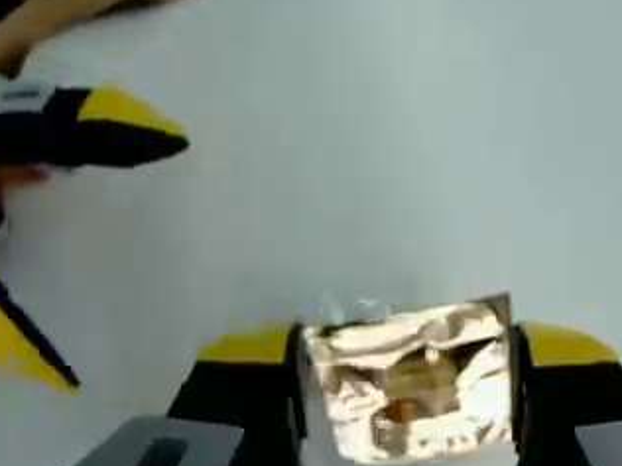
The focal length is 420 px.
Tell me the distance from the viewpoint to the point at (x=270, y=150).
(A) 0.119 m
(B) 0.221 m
(B)

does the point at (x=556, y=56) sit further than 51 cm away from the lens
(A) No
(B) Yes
(A)

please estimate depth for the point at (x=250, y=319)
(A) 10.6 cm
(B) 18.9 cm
(B)

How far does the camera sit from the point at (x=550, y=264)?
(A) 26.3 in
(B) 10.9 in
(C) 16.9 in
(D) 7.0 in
(D)

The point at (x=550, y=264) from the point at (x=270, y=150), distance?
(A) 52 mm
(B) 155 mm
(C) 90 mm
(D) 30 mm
(B)

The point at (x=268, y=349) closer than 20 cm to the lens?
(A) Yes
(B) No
(A)

